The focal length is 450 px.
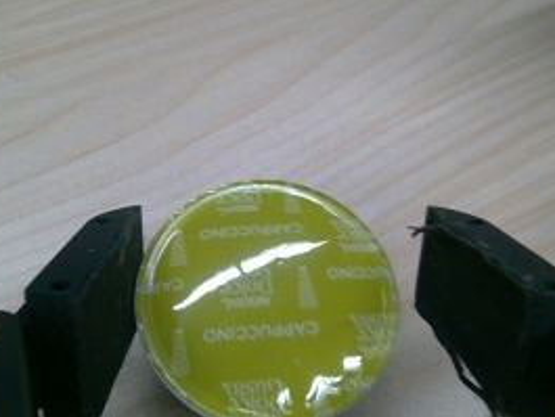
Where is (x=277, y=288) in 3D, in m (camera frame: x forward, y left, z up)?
(0.077, 0.000, -0.013)

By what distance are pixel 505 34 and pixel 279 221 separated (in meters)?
0.160

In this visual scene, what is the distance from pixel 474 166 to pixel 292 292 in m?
0.106

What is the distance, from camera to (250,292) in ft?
0.249

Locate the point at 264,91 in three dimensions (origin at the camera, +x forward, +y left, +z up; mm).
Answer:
(164, 5, 42)

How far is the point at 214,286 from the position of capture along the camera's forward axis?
0.076 metres

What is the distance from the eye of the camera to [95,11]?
17.6cm

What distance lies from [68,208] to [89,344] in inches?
3.17

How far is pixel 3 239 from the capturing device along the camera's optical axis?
0.419 feet

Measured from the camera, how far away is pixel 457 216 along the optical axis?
0.091 metres

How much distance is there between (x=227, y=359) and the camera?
0.072 m

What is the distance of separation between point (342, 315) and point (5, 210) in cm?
10.8

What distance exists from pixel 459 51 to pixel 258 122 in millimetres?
88

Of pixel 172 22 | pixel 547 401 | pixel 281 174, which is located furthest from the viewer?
pixel 172 22

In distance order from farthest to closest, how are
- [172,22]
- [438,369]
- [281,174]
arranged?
[172,22] > [281,174] > [438,369]

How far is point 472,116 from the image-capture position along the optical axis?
6.59 inches

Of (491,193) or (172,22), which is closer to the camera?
(491,193)

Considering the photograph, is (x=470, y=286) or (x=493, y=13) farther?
(x=493, y=13)

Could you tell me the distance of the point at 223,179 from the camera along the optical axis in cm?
14.5

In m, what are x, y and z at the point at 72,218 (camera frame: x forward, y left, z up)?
(0.133, 0.062, -0.003)

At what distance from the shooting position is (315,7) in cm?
18.9

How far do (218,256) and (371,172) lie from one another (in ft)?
0.284

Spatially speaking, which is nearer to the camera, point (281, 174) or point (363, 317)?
point (363, 317)
